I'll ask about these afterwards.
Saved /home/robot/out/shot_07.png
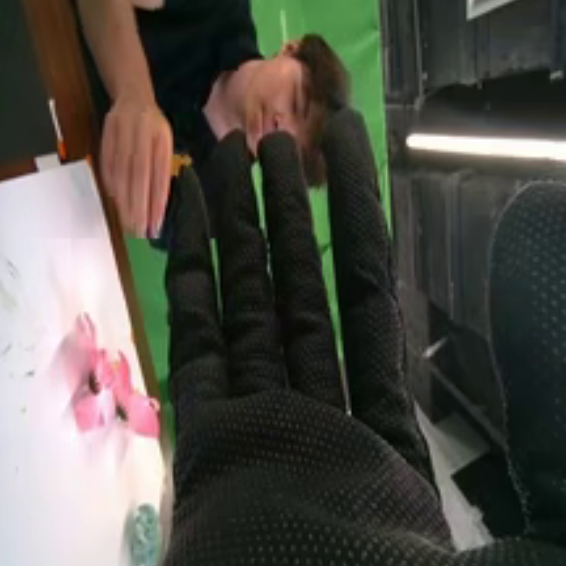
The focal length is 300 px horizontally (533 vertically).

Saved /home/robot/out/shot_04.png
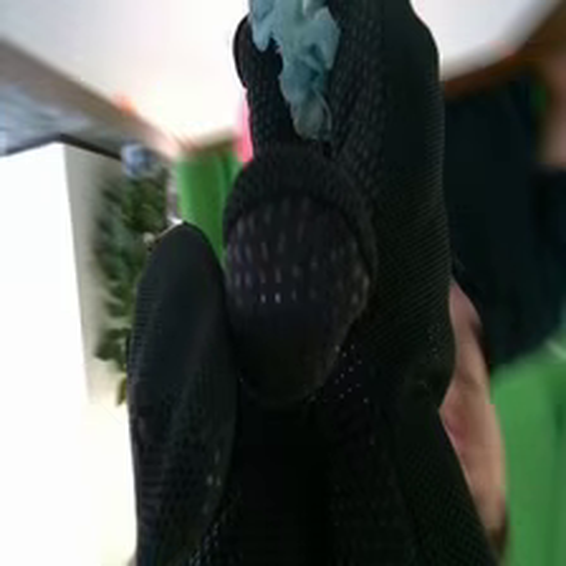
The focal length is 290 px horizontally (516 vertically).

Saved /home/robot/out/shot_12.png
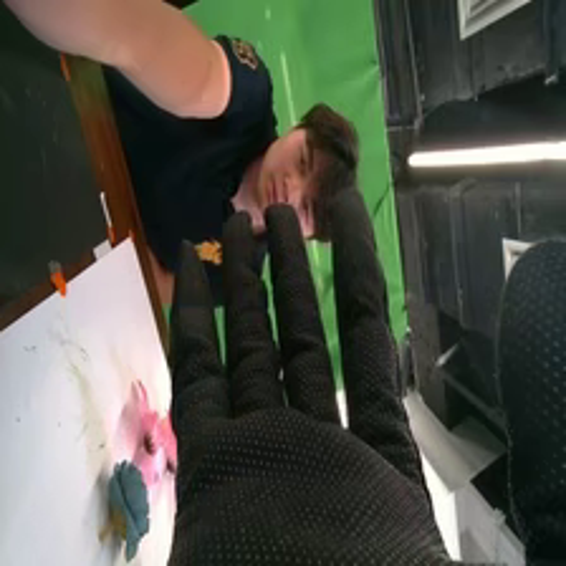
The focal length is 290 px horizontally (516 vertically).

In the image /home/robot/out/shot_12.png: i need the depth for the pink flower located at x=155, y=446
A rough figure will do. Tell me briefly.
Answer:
Estimated at 31 centimeters.
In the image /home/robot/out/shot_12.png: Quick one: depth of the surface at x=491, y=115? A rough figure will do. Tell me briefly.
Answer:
Somewhere near 198 centimeters.
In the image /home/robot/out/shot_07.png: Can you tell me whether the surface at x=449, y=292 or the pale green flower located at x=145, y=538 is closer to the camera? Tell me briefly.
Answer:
Closer: the pale green flower located at x=145, y=538
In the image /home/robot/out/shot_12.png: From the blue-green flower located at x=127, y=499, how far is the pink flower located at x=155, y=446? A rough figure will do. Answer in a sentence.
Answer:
They're about 8 centimeters apart.
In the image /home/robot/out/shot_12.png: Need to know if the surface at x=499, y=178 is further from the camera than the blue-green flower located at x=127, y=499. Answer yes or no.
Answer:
yes
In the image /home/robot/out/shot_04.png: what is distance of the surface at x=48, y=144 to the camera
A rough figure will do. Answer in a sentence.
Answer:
The depth is 235 centimeters.
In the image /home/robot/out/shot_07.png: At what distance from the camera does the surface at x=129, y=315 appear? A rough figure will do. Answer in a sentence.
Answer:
The surface at x=129, y=315 sits about 44 centimeters away.
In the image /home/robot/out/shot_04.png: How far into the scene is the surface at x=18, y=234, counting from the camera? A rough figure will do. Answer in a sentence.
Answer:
It's about 239 centimeters away.
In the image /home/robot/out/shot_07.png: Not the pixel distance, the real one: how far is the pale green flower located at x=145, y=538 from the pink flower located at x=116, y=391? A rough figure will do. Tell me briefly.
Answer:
Just about 10 centimeters.
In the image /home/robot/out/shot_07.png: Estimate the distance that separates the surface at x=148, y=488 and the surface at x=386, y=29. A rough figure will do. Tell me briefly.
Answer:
297 centimeters or so.
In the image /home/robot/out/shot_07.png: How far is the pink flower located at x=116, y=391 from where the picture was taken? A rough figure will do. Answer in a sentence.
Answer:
The pink flower located at x=116, y=391 sits about 33 centimeters away.
